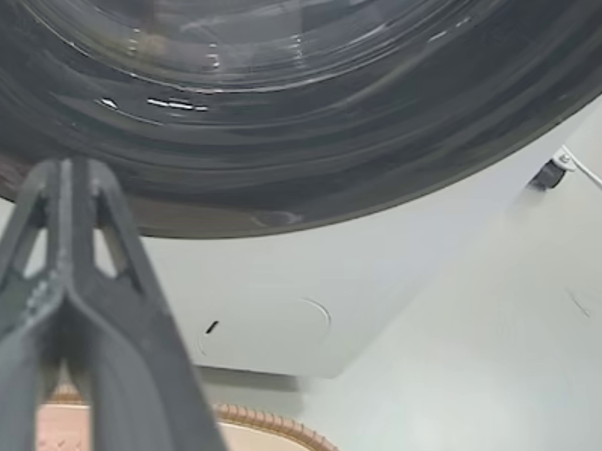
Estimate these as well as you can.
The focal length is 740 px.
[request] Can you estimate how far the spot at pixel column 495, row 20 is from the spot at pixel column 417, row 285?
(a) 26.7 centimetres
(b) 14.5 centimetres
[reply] (a) 26.7 centimetres
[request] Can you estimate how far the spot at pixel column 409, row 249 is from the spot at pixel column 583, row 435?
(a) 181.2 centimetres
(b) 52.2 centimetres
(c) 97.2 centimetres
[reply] (b) 52.2 centimetres
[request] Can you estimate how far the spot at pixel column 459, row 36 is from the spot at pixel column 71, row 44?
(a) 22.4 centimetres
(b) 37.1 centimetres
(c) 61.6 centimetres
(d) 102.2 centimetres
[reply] (a) 22.4 centimetres
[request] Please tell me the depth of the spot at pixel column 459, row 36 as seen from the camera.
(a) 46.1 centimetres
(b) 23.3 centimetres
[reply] (a) 46.1 centimetres
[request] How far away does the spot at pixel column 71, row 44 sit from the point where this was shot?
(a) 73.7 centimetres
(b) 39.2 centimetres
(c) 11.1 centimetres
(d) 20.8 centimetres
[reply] (b) 39.2 centimetres
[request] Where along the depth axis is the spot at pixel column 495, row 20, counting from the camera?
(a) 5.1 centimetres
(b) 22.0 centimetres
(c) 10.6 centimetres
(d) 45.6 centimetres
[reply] (d) 45.6 centimetres
